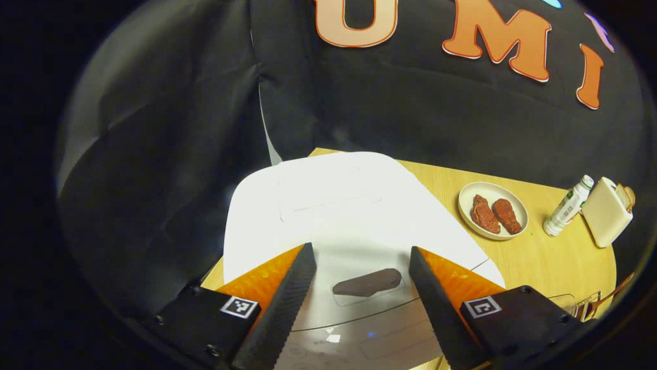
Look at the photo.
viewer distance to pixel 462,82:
16.5 in.
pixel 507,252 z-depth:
11.3 in.
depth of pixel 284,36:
20.9 in.
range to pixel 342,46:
19.5 in.
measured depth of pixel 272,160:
36.7 in.
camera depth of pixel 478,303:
2.3 in.
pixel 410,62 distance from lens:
17.8 in.
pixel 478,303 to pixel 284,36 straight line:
33.1 in.
